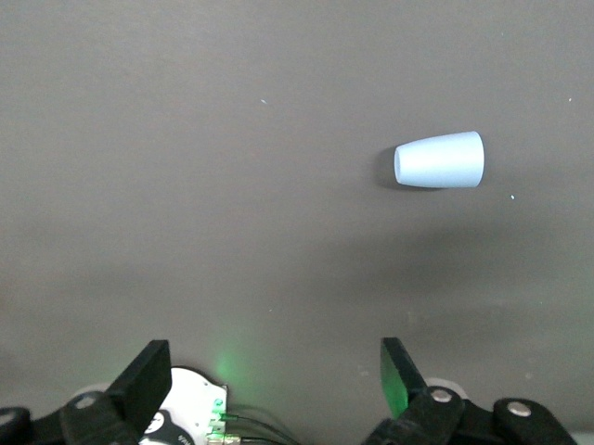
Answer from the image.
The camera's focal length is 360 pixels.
What is the depth value of the cup? Answer in cm. Answer: 47.9
What width must the gripper clear to close on the cup? Answer in cm. Answer: 7.1
What does the cup measure lengthwise? Answer in cm. Answer: 11.5
